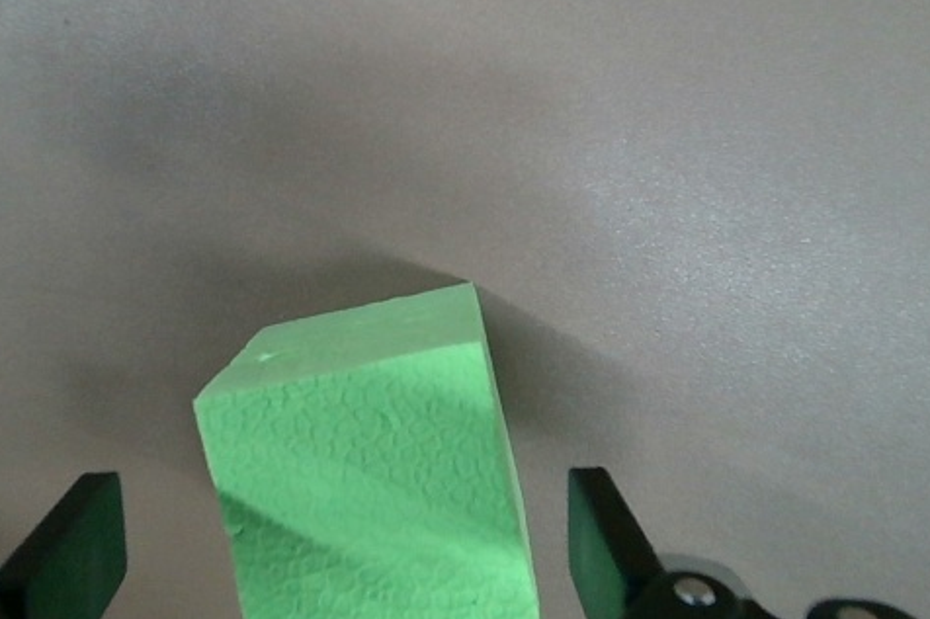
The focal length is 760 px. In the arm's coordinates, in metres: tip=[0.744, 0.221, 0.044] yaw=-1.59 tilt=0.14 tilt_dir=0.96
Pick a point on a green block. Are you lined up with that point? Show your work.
Green block: pixel (356, 440)
Going straight down, the gripper lands at: (347, 479)
Gap right in the image ≈ 0.004 m
Gap up in the image ≈ 0.013 m
Image right, in the arm's axes = (cos(yaw), sin(yaw)) = (cos(-1.59), sin(-1.59)) = (-0.019, -1.000)
Image up, in the arm's axes = (-sin(yaw), cos(yaw)) = (1.000, -0.019)
Move = gap right × image right + gap up × image up = 0.004 × (-0.019, -1.000) + 0.013 × (1.000, -0.019) = (0.013, -0.004) m
Goal = tip + move = (0.744, 0.221) + (0.013, -0.004) = (0.757, 0.217) m
Length of the move = √(0.013² + (-0.004)²) = 0.014 m
Lined up (within 0.02 m)? 0.014 < 0.02, so yes
